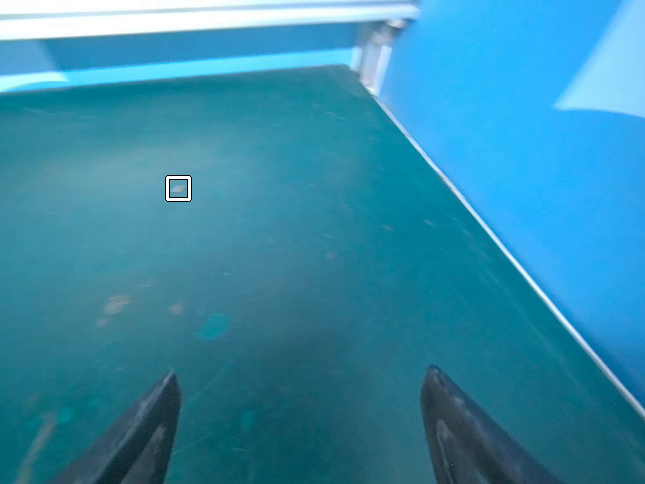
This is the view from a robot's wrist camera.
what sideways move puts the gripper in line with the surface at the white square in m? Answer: left: 0.103 meters
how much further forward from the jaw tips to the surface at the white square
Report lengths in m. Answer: 0.180 meters
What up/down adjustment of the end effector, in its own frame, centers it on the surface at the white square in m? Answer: up: 0.003 meters
